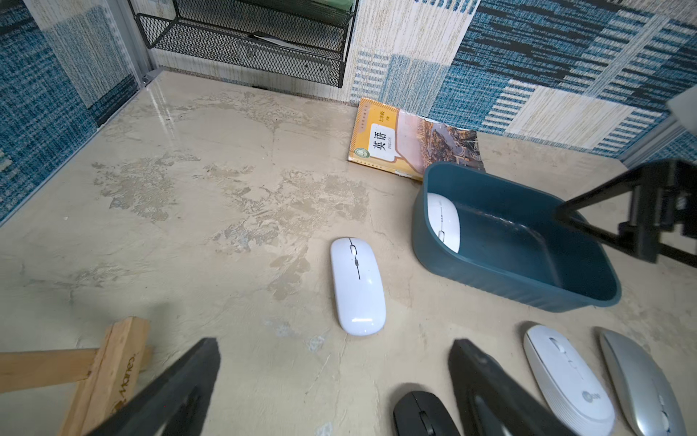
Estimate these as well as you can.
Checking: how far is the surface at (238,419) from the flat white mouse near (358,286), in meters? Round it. That's roughly 0.15 m.
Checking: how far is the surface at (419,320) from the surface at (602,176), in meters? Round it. That's roughly 0.62 m.
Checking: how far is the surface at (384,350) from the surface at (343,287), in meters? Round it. That's roughly 0.07 m.
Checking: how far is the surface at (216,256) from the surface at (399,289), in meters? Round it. That's roughly 0.22 m.
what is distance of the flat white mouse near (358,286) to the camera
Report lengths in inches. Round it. The depth is 10 in.
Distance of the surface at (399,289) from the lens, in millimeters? 302 mm, roughly.
